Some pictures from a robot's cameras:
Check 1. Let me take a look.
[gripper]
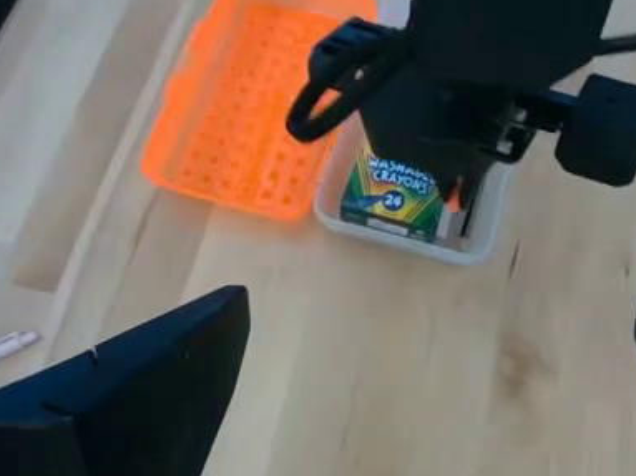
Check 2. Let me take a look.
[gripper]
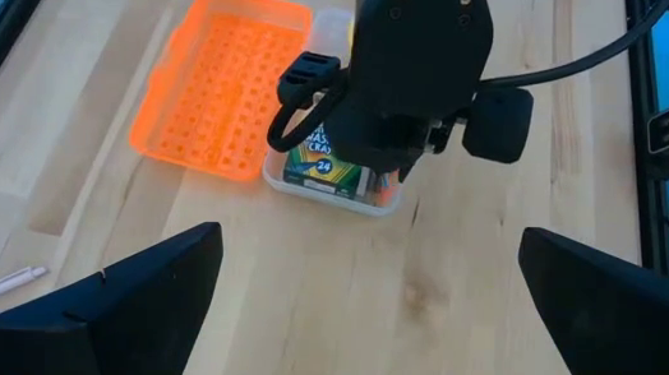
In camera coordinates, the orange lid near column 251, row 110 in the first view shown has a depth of 459 mm.
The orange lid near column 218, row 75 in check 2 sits 456 mm from the camera.
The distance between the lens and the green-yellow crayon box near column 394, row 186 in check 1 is 383 mm.
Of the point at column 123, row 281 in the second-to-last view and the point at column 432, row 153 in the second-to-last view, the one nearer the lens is the point at column 432, row 153 in the second-to-last view.
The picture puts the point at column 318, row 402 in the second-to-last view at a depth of 384 mm.
